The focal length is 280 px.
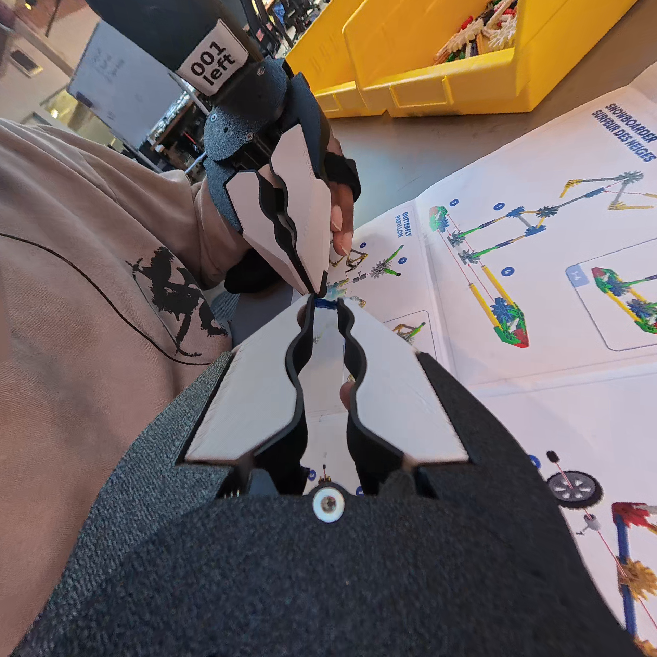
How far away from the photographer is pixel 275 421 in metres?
0.07

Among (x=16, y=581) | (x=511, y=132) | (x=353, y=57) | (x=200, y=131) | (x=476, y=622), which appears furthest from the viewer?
(x=200, y=131)

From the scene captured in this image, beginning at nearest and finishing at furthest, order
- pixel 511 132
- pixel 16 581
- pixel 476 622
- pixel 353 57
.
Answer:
pixel 476 622
pixel 16 581
pixel 511 132
pixel 353 57

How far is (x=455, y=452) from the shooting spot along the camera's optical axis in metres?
0.07

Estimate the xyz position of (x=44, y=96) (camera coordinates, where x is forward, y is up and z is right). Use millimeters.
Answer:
(3942, 3316, -4064)

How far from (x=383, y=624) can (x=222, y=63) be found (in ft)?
0.84

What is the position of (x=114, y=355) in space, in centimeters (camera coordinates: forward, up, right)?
(22.2, -2.2, -17.2)

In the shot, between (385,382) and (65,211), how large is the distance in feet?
1.04

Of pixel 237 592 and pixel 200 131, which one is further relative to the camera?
pixel 200 131

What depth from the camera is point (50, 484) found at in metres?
0.17

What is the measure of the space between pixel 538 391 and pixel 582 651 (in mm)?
120

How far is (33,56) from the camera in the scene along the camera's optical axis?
3.89 metres

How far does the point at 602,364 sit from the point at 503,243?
9.2cm

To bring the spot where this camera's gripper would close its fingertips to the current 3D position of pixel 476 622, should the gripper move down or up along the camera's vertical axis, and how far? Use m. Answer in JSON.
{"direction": "down", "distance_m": 0.056}

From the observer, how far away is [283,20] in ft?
14.16

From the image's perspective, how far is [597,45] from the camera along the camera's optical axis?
8.35 inches

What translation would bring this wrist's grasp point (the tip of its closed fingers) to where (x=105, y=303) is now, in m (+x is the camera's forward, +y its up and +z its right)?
(0.078, 0.007, -0.187)

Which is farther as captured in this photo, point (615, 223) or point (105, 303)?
point (105, 303)

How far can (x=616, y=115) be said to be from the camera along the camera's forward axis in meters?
0.18

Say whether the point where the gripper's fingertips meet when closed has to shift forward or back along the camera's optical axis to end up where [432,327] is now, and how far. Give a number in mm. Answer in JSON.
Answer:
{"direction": "forward", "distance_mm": 32}

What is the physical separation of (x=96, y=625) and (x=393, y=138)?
0.41 metres

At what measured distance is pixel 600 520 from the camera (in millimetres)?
105

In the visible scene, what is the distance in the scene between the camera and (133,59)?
2.10m

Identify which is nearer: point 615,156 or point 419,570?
point 419,570

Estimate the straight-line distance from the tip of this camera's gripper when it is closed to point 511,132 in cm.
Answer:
22.0

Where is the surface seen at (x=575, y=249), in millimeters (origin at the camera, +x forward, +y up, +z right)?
(154, 44, 138)

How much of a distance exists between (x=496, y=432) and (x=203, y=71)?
242 millimetres
